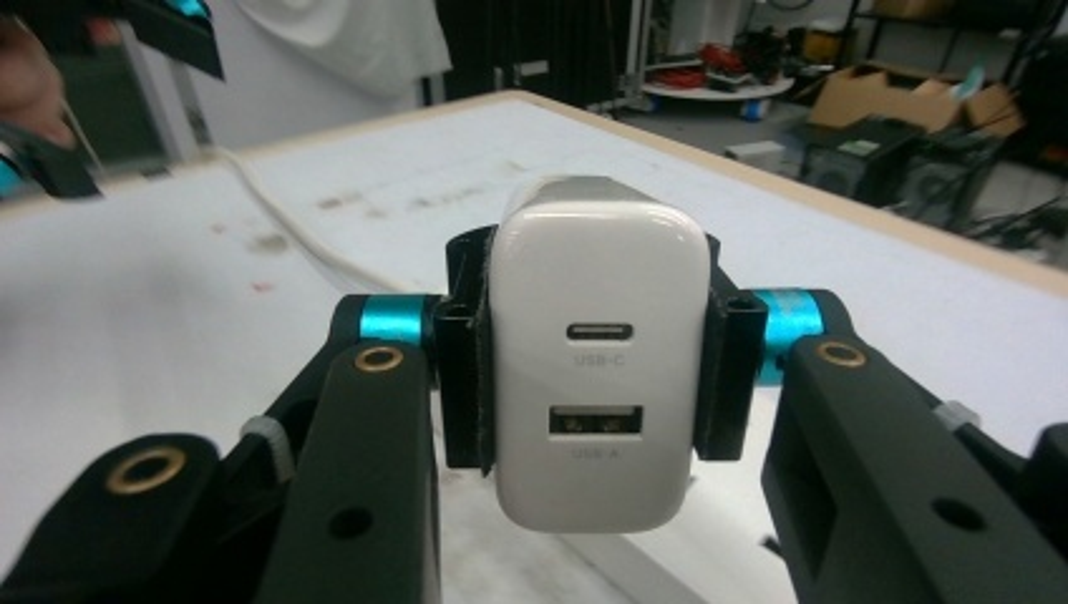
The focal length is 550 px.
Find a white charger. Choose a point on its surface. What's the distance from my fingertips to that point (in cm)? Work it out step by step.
Where the fingertips would meet: pixel (576, 343), depth: about 11.2 cm
White charger: pixel (598, 255), depth: about 8.5 cm
Ahead = object depth - fingertip depth = 8.5 - 11.2 = -2.7 cm
Right of the fingertips: about 0.1 cm
Down from the fingertips: about -1.6 cm
Straight-line distance = sqrt(ahead^2 + right^2 + down^2) = sqrt((-2.7)^2 + 0.1^2 + (-1.6)^2) = 3.1 cm
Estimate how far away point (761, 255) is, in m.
0.35
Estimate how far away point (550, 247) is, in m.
0.09
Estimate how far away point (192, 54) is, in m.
0.24
